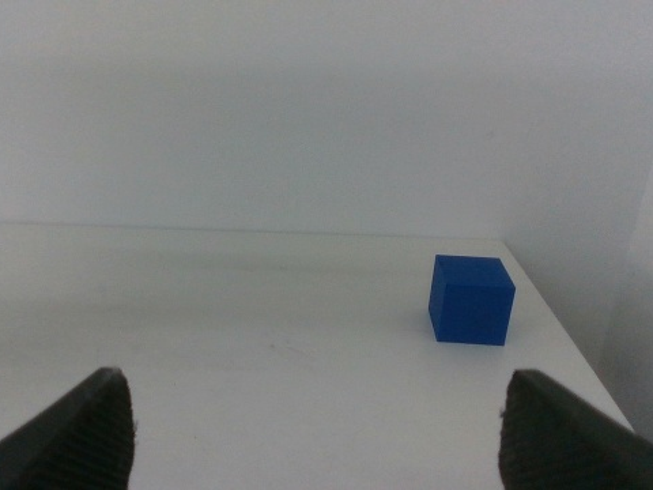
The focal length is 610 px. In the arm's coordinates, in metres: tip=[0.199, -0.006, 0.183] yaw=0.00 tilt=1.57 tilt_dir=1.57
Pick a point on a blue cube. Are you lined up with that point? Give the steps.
Blue cube: pixel (472, 300)
Spot straight below the gripper: below the picture
Offset right in the picture ~ 0.134 m
Offset up in the picture ~ 0.328 m
Picture right, in the arm's axes = (cos(yaw), sin(yaw)) = (cos(0.00), sin(0.00)) = (1.000, 0.000)
Picture up, in the arm's axes = (-sin(yaw), cos(yaw)) = (0.000, 1.000)
Move = offset right * picture right + offset up * picture up = 0.134 * (1.000, 0.000) + 0.328 * (0.000, 1.000) = (0.134, 0.328) m
Target = tip + move = (0.199, -0.006) + (0.134, 0.328) = (0.333, 0.322) m
Length of the move = sqrt(0.134**2 + 0.328**2) = 0.354 m
Lined up (within 0.02 m)? 0.354 >= 0.02, so no
